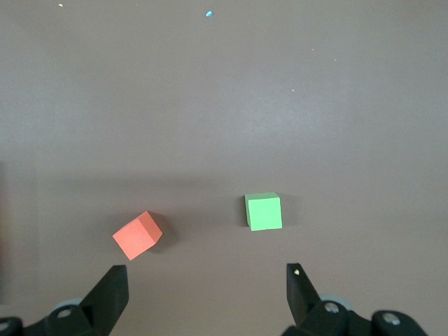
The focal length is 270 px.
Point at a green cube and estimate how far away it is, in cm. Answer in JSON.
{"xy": [263, 210], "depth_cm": 50.5}
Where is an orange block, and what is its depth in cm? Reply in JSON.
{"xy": [141, 234], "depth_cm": 51.0}
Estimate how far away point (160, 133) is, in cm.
54.9
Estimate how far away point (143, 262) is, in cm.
57.7
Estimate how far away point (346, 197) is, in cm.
56.1
